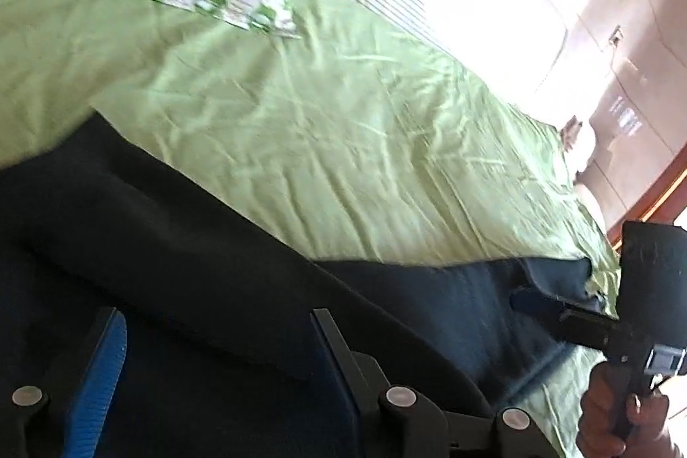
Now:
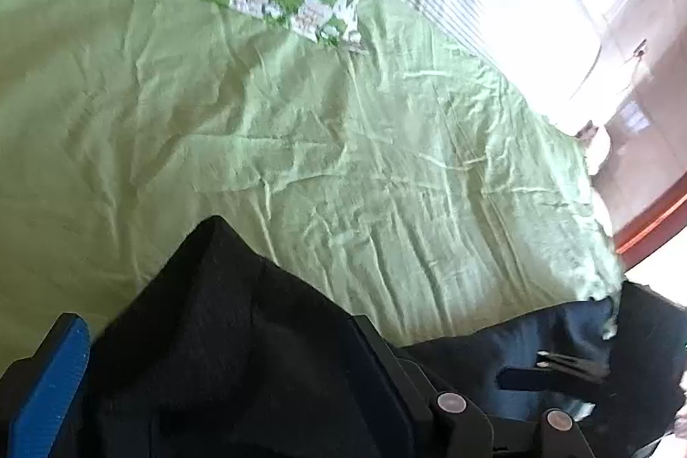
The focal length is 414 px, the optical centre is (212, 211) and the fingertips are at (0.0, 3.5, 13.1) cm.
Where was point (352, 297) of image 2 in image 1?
[253, 216]
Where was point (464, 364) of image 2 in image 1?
[393, 288]
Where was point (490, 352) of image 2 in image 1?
[427, 284]
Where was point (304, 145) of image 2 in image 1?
[218, 101]
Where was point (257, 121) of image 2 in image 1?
[172, 81]
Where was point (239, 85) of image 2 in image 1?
[159, 56]
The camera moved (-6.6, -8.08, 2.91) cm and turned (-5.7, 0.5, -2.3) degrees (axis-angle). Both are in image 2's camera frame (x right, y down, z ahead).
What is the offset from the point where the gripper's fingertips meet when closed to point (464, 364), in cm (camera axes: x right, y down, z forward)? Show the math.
In image 1: (393, 288)
Lens distortion: too large to triangulate
Estimated depth ≈ 23.9 cm
Right of the camera ≈ 17.9 cm
Down from the camera ≈ 10.9 cm
Offset = (right, down, depth) − fingertips = (17.9, 10.9, 23.9) − (0.0, 3.5, 13.1) = (17.9, 7.4, 10.8) cm
Between the fingers? no
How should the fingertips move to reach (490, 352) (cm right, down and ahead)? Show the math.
In image 1: (427, 284)
Lens distortion: too large to triangulate
Estimated depth ≈ 25.5 cm
Right of the camera ≈ 21.7 cm
Down from the camera ≈ 11.0 cm
Offset = (right, down, depth) − fingertips = (21.7, 11.0, 25.5) − (0.0, 3.5, 13.1) = (21.7, 7.5, 12.4) cm
Between the fingers? no
